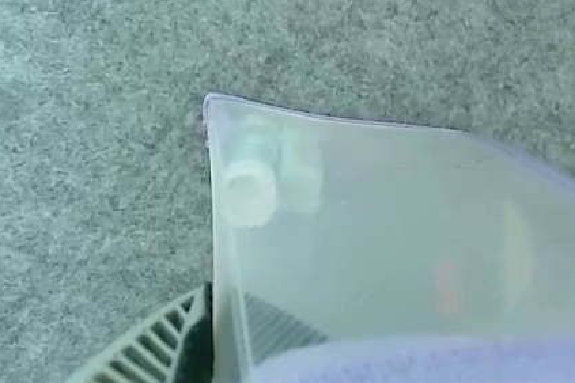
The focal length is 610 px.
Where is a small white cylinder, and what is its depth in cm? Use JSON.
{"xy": [249, 185], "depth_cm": 25.7}
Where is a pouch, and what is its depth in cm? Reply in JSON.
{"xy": [401, 260], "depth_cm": 26.9}
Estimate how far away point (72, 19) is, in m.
0.265
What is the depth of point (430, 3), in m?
0.303
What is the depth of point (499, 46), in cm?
31.0
